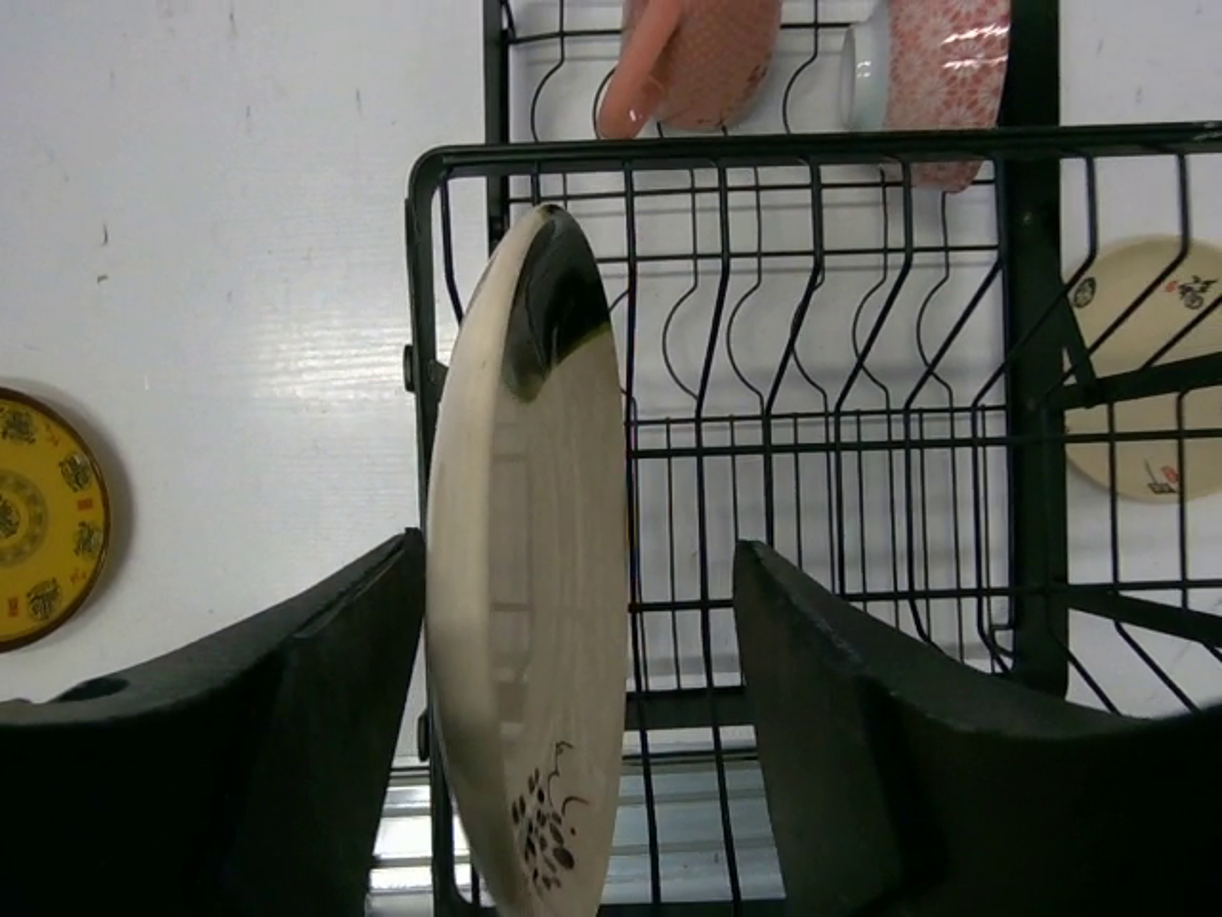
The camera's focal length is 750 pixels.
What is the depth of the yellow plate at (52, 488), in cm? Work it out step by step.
True span ~ 12.2 cm
Edges: (55, 415), (55, 629)
Span in pixels = 629 - 415 = 214 px
Distance = focal length * true span / span in pixels = 750 * 12.2 / 214 = 42.8 cm
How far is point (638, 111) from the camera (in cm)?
35.7
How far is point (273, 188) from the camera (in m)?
0.433
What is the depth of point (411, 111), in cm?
43.4
